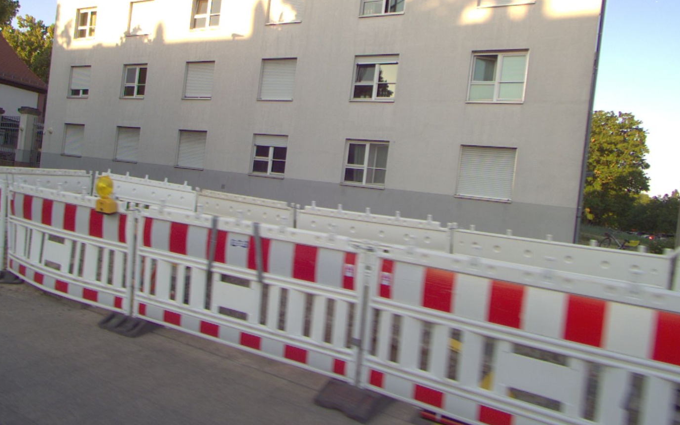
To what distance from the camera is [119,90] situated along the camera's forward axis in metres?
20.9

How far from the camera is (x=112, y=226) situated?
421 cm

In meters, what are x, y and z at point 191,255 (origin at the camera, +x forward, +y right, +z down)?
(3.91, -1.22, 0.34)

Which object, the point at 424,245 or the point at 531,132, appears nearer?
the point at 424,245

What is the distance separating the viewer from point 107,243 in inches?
170

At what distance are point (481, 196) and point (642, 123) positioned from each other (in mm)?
61613

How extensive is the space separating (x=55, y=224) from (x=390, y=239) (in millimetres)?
3920

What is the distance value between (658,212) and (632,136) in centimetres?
1859

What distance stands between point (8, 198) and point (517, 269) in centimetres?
577

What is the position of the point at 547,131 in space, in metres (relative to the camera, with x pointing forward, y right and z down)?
(13.79, 5.60, -2.14)

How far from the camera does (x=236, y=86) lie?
1814cm

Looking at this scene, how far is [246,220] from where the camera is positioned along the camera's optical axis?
295 inches

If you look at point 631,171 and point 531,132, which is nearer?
point 531,132

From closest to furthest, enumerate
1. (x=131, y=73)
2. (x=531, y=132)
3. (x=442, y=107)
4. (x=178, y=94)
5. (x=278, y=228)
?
(x=278, y=228) < (x=531, y=132) < (x=442, y=107) < (x=178, y=94) < (x=131, y=73)

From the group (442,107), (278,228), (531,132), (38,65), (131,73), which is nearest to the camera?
(278,228)

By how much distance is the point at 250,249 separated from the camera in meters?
3.68

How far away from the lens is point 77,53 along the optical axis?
22156 millimetres

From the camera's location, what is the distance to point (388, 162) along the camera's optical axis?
1571 centimetres

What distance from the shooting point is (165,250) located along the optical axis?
4.02 m

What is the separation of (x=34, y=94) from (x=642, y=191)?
6954cm

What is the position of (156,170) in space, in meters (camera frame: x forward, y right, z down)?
(19.78, -7.73, -1.68)

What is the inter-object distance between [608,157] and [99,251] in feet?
233

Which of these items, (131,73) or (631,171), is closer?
(131,73)
